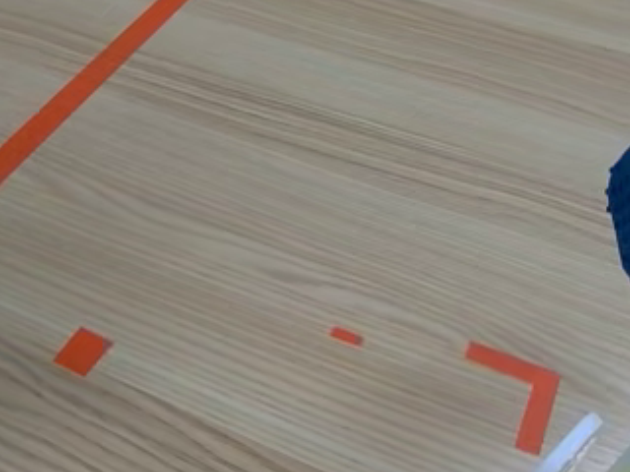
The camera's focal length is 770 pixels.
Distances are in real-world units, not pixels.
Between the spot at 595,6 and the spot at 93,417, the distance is 0.41 m.
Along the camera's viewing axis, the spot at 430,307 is 0.37 m out.
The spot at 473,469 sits 0.33 m from the camera.
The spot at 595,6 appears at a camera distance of 0.51 m.
